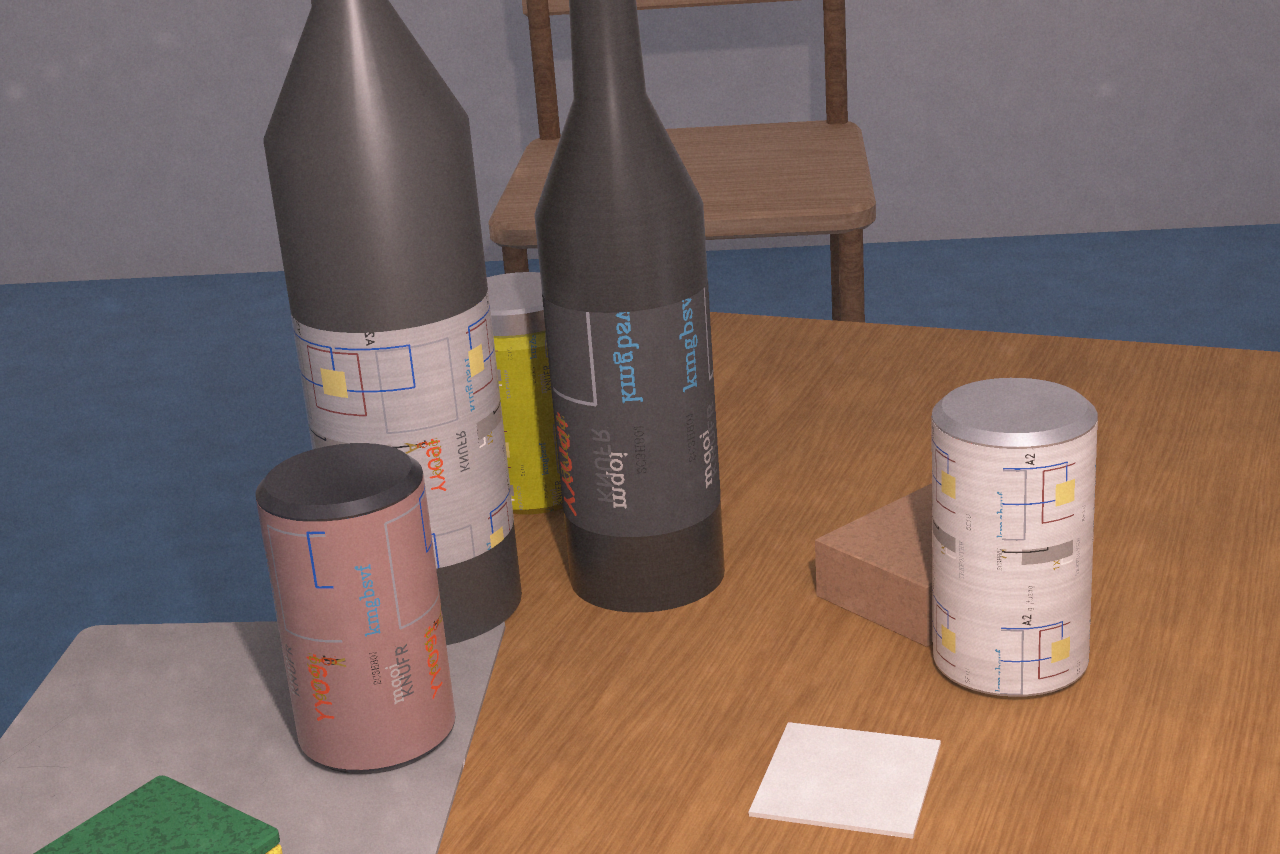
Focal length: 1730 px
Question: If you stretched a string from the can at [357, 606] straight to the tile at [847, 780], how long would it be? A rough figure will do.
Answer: 0.20 m

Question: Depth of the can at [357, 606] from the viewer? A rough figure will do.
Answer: 0.67 m

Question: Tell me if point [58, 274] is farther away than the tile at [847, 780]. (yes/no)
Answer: yes

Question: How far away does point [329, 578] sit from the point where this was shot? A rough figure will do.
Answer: 0.67 m

